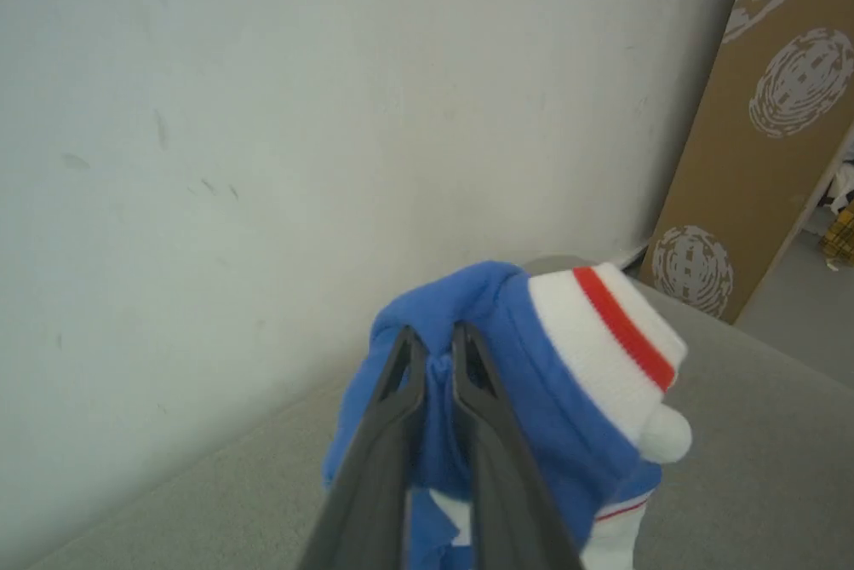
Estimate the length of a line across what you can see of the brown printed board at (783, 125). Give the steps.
Actual size ~ 25.7 cm
Edges: (707, 84), (838, 155)
Apparent size = sqrt((838 - 707)**2 + (155 - 84)**2) = 149 px
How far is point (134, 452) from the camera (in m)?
0.444
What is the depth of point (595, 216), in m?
0.844
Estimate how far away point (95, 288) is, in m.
0.348
